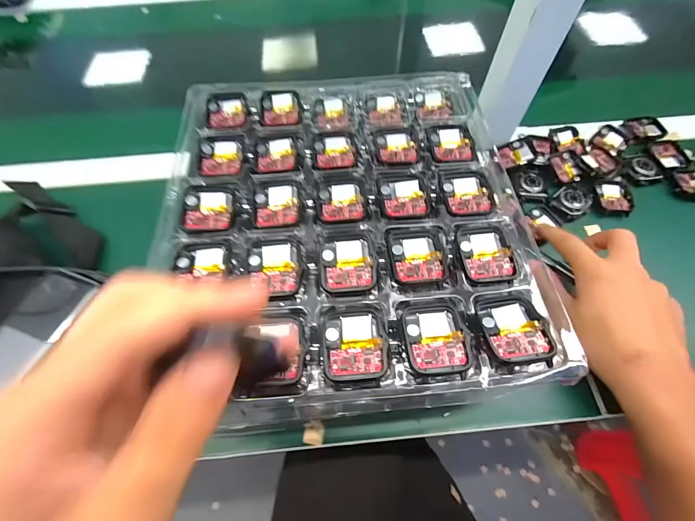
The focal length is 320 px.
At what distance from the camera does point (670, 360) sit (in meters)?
0.232

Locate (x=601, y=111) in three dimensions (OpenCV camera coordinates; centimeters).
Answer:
(99.6, -58.3, 127.3)

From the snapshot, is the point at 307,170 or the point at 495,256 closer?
the point at 495,256

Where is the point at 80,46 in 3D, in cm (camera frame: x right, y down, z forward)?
(-70.1, -56.1, 85.0)

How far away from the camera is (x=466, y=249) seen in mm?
227

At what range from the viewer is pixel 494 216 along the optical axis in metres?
0.246

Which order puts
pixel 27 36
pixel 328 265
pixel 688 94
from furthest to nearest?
pixel 688 94, pixel 27 36, pixel 328 265

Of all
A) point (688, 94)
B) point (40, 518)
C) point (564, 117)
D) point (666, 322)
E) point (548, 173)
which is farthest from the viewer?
point (564, 117)

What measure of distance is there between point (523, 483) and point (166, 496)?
3.354ft

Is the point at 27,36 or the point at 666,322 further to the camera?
the point at 27,36

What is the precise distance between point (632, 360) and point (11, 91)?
141.4cm

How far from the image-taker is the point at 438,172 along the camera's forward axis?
262mm

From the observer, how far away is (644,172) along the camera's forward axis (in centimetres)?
37.3

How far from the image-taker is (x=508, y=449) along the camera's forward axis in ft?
2.830

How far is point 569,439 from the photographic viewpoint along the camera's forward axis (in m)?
0.878

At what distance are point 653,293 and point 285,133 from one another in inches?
12.82

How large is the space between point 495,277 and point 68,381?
0.730ft

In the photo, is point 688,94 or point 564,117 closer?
point 688,94

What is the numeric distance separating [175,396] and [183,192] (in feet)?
0.601

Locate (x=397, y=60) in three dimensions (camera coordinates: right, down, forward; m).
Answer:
(0.111, -0.449, 0.728)

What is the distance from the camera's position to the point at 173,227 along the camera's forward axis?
0.758ft

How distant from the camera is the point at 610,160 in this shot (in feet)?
1.216

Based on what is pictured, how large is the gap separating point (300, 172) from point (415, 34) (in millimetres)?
618
